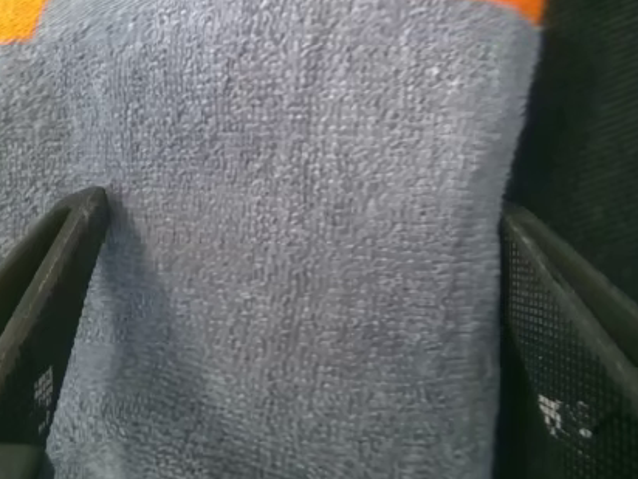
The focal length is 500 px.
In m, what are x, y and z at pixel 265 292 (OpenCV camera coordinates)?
(-0.011, 0.011, 0.102)

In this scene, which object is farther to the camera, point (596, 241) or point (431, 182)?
point (596, 241)

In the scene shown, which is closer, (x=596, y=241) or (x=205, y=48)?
(x=205, y=48)

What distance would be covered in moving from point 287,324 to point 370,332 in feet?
0.054

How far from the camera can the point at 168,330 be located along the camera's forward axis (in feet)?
0.361

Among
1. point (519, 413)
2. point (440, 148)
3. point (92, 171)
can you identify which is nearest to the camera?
point (440, 148)

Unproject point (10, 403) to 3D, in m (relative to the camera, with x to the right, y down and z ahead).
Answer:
(-0.047, 0.025, 0.071)

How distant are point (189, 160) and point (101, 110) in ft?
0.094

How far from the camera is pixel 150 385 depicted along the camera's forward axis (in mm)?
111

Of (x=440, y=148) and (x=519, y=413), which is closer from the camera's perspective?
(x=440, y=148)

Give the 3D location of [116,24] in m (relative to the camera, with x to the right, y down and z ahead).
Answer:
(-0.047, -0.051, 0.112)

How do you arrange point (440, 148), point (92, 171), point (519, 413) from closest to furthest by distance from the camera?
point (440, 148) → point (92, 171) → point (519, 413)

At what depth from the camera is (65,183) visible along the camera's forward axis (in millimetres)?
120

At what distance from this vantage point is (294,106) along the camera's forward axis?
0.102m

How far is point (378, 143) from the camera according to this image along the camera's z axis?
99 millimetres

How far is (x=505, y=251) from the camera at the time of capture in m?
0.112

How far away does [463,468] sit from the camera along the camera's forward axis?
0.103 metres

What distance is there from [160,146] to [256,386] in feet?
0.187

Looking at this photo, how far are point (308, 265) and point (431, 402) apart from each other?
0.035 meters

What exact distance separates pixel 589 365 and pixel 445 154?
0.042 meters

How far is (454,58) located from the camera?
97mm

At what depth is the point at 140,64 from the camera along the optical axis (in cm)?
11.0

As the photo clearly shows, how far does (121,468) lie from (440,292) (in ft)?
0.265
